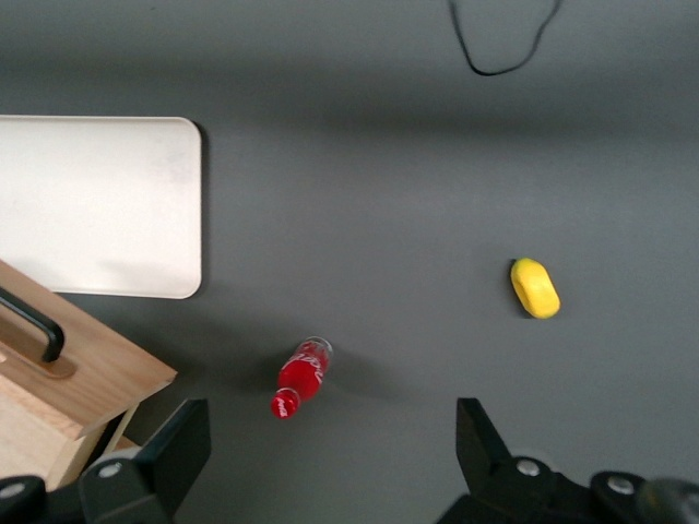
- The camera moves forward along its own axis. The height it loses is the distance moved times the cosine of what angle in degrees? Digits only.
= 8
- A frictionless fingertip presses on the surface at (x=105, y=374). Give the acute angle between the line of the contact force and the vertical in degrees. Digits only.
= 87
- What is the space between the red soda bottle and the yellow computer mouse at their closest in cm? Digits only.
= 27.1
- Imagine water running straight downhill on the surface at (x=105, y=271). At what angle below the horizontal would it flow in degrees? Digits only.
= 0
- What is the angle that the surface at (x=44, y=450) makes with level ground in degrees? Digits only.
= 16
